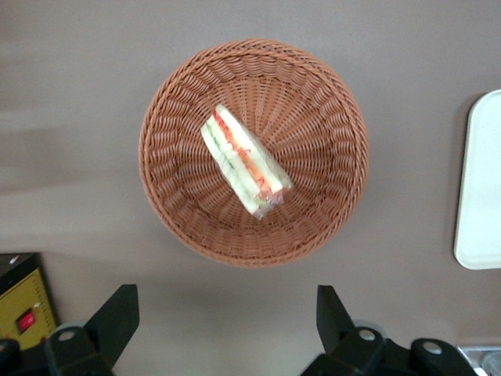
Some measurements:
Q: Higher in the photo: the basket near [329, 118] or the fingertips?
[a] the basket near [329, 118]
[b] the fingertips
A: a
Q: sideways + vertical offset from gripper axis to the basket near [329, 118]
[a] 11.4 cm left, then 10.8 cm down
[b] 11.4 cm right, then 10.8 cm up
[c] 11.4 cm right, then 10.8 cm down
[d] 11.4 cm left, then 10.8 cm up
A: b
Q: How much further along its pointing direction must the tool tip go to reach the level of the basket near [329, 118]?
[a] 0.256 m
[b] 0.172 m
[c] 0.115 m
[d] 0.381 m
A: a
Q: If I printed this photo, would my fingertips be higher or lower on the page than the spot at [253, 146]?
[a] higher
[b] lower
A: b
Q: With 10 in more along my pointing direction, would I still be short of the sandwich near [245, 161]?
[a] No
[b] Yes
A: a
